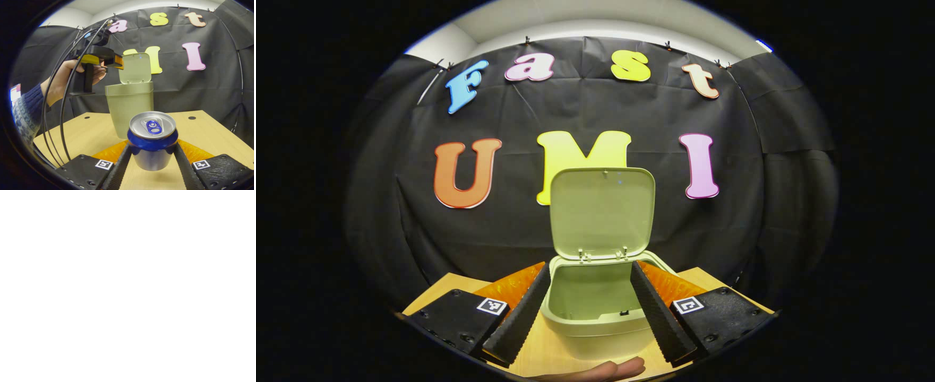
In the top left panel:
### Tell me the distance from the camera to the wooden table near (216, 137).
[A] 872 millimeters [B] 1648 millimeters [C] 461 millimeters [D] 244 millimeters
D

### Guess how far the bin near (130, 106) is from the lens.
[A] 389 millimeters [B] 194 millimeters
A

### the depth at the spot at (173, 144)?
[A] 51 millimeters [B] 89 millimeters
B

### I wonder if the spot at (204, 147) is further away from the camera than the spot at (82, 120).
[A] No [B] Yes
A

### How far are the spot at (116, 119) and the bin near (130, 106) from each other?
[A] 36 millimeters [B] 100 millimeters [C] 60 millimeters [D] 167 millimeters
B

